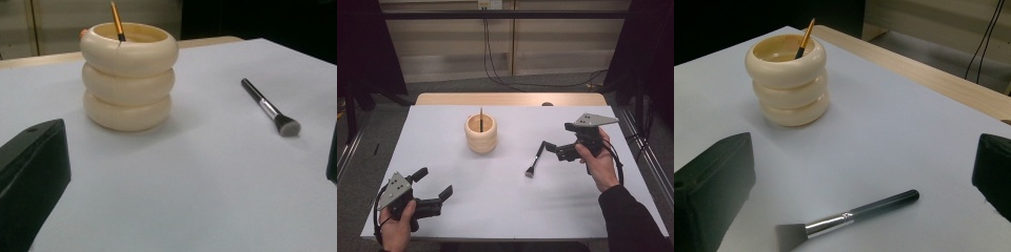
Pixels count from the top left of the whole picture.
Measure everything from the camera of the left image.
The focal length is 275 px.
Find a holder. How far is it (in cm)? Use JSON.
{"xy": [129, 76], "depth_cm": 26.4}
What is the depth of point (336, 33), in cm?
99.9
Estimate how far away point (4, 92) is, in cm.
34.7
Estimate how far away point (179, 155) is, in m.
0.278
